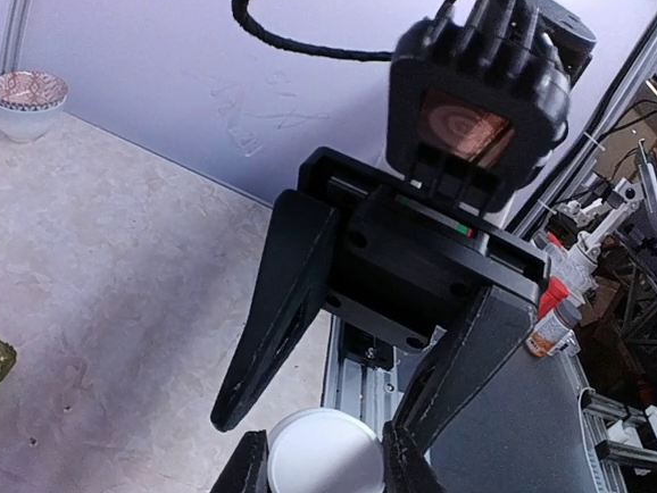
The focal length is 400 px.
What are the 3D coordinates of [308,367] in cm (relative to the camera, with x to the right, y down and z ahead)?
(-2.1, 12.7, 40.9)

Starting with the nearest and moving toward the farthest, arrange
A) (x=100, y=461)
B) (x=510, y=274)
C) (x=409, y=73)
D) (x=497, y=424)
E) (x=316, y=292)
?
(x=409, y=73)
(x=510, y=274)
(x=316, y=292)
(x=100, y=461)
(x=497, y=424)

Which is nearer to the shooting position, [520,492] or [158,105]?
[520,492]

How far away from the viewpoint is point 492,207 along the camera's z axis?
100 millimetres

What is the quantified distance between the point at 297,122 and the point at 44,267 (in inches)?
17.04

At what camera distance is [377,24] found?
0.528 metres

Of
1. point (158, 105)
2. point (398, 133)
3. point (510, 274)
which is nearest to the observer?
point (398, 133)

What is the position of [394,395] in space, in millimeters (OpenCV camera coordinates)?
(75, 168, 427)

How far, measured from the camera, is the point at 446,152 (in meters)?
0.089

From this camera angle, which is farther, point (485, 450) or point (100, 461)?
point (485, 450)

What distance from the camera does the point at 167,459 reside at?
0.863 ft

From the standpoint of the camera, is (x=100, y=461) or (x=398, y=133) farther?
(x=100, y=461)

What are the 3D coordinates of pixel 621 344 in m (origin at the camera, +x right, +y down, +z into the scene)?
(2.297, 0.764, 2.503)

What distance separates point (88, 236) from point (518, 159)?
0.436 m

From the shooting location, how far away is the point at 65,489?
20.2cm

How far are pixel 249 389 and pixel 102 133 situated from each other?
0.589 m

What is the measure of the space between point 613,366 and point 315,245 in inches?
127.94

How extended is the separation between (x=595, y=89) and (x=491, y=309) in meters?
0.643

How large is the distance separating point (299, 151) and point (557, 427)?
0.613 metres

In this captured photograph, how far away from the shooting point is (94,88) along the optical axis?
1.966 feet

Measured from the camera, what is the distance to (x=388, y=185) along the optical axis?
14.2 centimetres

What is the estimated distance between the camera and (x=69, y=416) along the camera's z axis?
0.245m

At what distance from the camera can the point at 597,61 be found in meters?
0.512
